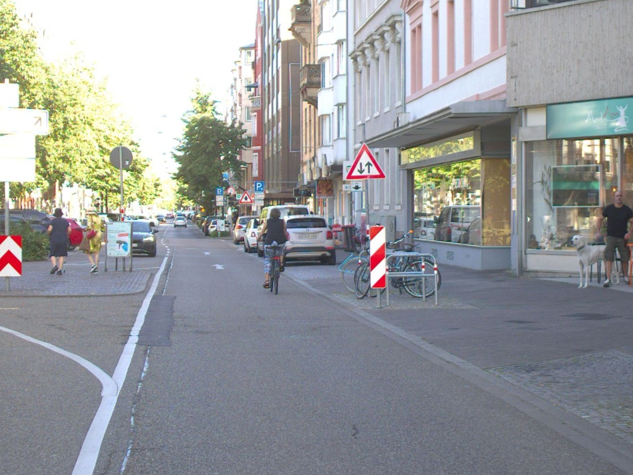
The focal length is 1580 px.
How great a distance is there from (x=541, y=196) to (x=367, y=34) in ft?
113

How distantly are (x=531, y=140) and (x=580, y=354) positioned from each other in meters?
18.4

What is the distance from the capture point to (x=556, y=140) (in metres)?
34.1

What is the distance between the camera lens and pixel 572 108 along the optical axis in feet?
106

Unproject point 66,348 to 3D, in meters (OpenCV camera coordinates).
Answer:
(-2.71, 1.20, 17.19)

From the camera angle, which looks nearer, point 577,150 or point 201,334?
point 201,334

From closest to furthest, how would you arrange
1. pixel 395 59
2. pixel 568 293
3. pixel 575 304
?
pixel 575 304, pixel 568 293, pixel 395 59

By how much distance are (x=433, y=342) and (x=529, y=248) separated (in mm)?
16702

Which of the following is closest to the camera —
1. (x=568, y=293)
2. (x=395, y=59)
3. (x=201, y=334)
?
(x=201, y=334)

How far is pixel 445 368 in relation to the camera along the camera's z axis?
1541 centimetres

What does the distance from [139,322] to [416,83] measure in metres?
34.6

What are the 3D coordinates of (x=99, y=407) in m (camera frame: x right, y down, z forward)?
(-1.65, 1.28, 12.01)

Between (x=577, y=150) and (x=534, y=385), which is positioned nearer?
(x=534, y=385)

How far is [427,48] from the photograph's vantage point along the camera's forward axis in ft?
167

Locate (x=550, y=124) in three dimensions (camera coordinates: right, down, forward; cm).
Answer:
(491, -236, 3332)

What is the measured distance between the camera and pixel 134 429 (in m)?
10.9

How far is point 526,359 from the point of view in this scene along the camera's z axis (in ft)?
53.2

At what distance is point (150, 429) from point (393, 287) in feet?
68.2

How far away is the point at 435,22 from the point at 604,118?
1801 cm

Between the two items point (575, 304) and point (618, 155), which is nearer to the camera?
point (575, 304)

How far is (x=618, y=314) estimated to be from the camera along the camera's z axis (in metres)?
21.8

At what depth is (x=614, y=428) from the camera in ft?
36.3

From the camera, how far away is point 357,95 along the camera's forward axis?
2711 inches
